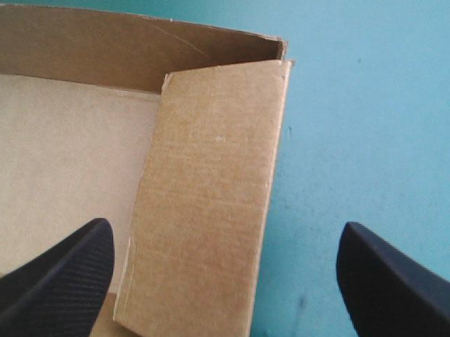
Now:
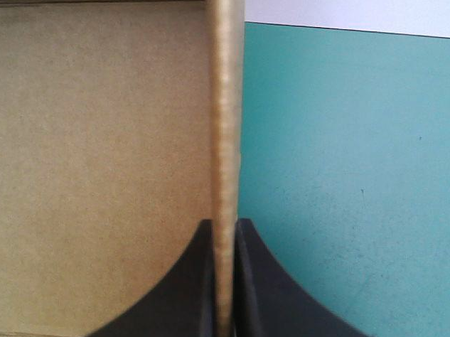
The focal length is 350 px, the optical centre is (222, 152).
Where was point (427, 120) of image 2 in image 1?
[367, 33]
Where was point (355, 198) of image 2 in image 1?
[281, 135]
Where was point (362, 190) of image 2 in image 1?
[289, 126]
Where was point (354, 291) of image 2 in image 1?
[279, 250]
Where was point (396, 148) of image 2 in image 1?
[330, 70]
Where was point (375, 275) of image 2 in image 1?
[303, 229]
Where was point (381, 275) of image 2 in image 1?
[311, 228]
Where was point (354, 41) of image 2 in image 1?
out of view
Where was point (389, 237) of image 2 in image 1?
[320, 181]
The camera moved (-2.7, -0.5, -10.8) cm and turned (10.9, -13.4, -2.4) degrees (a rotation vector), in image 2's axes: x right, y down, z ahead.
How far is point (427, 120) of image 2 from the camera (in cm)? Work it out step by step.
Match in image 1: (367, 33)
Lens distortion: small
With the camera's turn undone = (367, 33) rotated by (-10.9, 13.4, 2.4) degrees = (470, 101)
Disparity in x = 470 - 427 = 43 px
Pixels from centre = 470 - 222 = 248 px
Depth = (focal length × move right - pixels from centre × move ahead) / disparity = (350 × (-2.7) - 248 × (-10.8)) / 43 = (-945 - (-2678.4)) / 43 = 1733.4 / 43 = 40.3 cm
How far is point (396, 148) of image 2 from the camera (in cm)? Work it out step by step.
Match in image 1: (330, 70)
Lens distortion: small
With the camera's turn undone = (330, 70) rotated by (-10.9, 13.4, 2.4) degrees = (427, 140)
Disparity in x = 427 - 396 = 31 px
Pixels from centre = 427 - 222 = 205 px
Depth = (focal length × move right - pixels from centre × move ahead) / disparity = (350 × (-2.7) - 205 × (-10.8)) / 31 = (-945 - (-2214)) / 31 = 1269 / 31 = 40.9 cm
